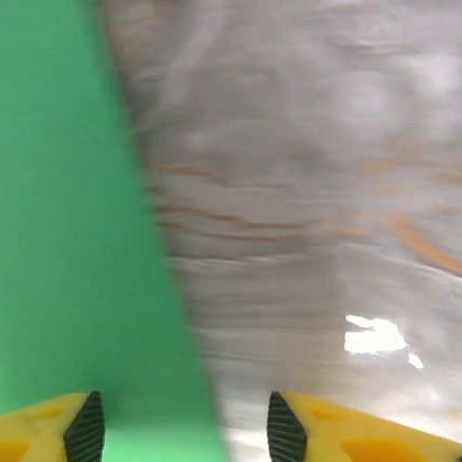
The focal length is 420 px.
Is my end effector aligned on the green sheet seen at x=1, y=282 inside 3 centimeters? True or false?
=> False
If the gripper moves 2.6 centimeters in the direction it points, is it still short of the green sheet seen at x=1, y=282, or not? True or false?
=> False
